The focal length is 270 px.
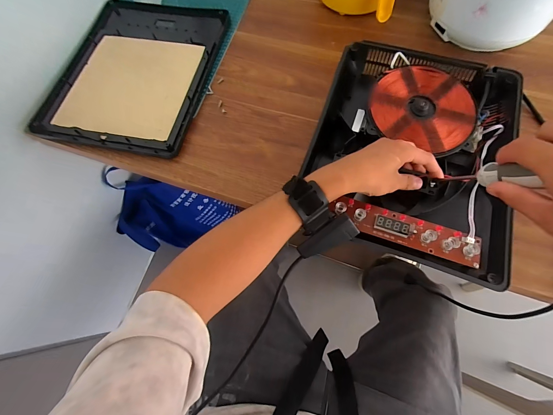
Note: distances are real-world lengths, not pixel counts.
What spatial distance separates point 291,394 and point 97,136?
1.791ft

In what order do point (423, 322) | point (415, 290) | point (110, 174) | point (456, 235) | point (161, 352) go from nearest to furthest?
point (161, 352)
point (456, 235)
point (423, 322)
point (415, 290)
point (110, 174)

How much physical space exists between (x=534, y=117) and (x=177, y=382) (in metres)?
0.621

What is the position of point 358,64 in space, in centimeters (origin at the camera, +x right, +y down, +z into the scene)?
(14.5, -25.3, 46.4)

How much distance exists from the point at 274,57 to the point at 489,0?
1.176ft

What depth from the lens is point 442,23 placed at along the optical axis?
48.3cm

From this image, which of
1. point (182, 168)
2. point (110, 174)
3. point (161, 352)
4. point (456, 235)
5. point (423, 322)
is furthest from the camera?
point (110, 174)

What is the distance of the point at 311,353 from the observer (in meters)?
0.518

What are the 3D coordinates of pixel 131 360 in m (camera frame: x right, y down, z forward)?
(-0.111, 0.117, 0.214)

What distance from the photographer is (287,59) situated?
51.1cm

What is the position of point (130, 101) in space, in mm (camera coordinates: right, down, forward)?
(-251, -183, 470)

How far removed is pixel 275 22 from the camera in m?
0.543

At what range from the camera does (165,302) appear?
25.1cm

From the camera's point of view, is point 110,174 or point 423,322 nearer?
point 423,322

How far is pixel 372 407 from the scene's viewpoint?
0.460 meters

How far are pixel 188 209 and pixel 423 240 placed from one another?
796 millimetres

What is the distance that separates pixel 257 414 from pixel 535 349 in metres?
0.974

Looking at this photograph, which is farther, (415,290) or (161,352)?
(415,290)

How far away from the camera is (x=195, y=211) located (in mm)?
956

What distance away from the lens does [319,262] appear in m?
1.045

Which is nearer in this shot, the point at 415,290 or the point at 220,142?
the point at 220,142

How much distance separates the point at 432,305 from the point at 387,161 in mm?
376

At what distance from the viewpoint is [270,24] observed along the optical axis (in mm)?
543
